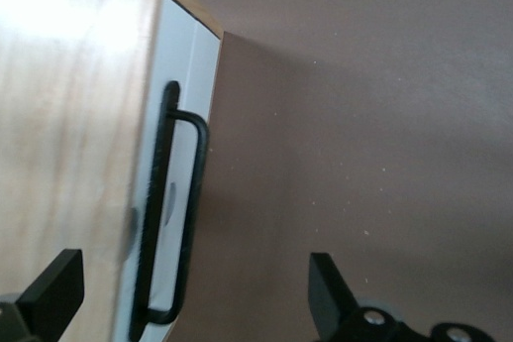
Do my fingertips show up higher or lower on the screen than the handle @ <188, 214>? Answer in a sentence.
The fingertips are lower in the shot.
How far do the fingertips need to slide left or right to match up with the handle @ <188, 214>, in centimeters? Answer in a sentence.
To line the gripper up with the handle @ <188, 214>, it needs to move 1.3cm left.
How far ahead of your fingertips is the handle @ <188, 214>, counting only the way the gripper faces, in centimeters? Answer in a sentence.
Only counting the approach direction, the handle @ <188, 214> is forward of the fingertip plane by 11.3cm.
